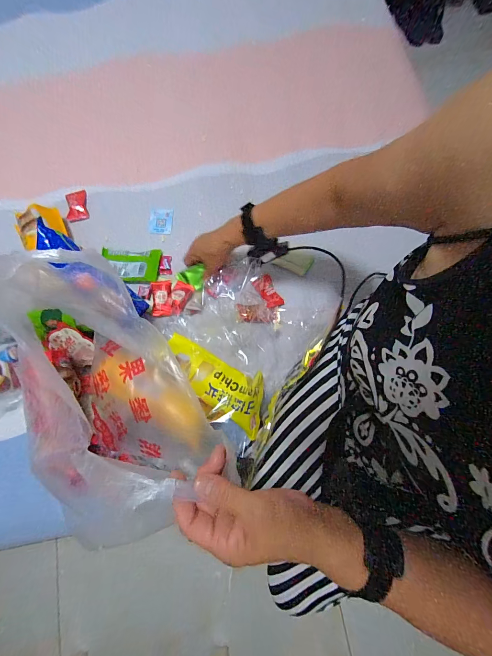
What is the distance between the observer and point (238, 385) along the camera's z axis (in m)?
0.458

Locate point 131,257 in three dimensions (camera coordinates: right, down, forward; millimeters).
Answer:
(-231, -143, 585)

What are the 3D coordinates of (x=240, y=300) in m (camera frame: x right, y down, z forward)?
(-0.012, -0.053, 0.571)

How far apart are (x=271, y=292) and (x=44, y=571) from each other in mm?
1422

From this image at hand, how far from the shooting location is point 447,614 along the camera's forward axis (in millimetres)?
231

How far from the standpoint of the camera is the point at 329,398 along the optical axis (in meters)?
0.436

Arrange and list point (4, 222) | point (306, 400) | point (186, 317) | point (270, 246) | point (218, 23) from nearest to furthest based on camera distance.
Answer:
point (306, 400) < point (270, 246) < point (186, 317) < point (4, 222) < point (218, 23)

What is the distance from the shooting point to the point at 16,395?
0.529 metres

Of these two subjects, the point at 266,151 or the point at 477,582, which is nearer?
the point at 477,582

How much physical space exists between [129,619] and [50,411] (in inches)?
37.30

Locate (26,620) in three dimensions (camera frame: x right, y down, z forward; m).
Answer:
(-0.750, 0.997, 0.986)

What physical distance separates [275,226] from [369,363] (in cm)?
25.4

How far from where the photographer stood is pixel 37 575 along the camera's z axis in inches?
43.44

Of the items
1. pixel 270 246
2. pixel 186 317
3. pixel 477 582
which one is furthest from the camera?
pixel 186 317

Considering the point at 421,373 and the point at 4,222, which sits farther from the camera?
the point at 4,222

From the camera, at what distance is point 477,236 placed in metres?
0.198

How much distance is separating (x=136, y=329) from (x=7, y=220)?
496 millimetres

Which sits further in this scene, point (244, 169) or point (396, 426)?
point (244, 169)

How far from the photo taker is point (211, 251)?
52.0cm

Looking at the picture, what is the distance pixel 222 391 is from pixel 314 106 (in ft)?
3.063

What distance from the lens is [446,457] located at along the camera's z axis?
0.821ft

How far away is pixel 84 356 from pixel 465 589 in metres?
0.562

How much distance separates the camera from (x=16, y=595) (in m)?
1.035
